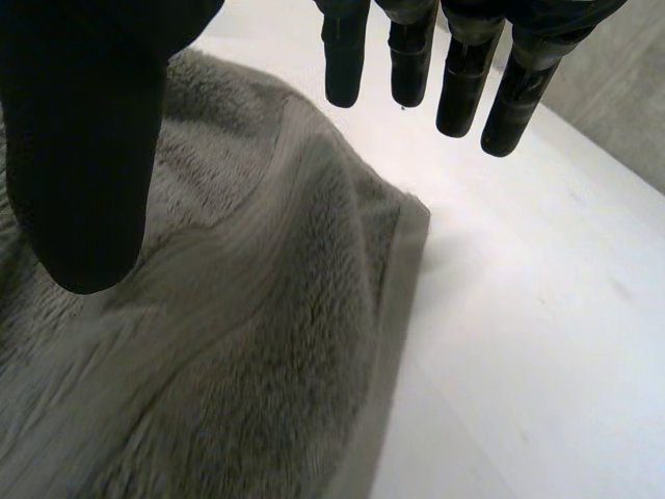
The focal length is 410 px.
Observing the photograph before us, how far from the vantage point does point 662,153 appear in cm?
51.0

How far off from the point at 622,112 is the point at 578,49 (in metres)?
0.106

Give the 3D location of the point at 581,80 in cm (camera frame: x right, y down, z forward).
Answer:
(34.8, -22.8, 55.8)

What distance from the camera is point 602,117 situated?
1.803 ft

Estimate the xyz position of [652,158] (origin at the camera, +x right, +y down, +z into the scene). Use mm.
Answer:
(413, -112, 518)

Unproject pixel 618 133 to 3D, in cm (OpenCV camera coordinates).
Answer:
(38.6, -15.0, 53.9)

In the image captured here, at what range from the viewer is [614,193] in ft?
1.463

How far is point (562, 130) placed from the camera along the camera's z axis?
53.2 centimetres

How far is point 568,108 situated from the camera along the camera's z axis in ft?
1.889

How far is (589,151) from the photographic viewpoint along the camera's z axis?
0.513 metres

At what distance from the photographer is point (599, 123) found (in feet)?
1.813

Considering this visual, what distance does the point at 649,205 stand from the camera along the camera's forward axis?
463mm

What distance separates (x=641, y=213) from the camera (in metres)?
0.439
